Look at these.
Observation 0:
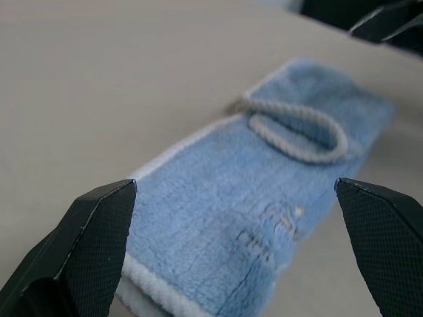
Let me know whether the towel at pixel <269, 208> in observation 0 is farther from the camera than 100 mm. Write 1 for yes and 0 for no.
1

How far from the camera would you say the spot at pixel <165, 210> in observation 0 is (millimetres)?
167

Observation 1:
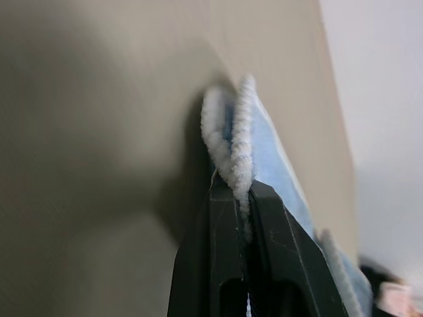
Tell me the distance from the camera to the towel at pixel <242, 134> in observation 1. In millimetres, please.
98

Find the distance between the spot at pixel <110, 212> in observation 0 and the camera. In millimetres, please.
79

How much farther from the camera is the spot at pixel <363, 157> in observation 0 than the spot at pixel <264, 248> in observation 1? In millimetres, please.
186

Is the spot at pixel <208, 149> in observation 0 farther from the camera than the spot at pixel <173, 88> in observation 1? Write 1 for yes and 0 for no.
1

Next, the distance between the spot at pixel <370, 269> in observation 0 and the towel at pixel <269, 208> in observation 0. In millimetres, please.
103

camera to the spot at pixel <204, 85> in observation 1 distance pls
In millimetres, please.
128

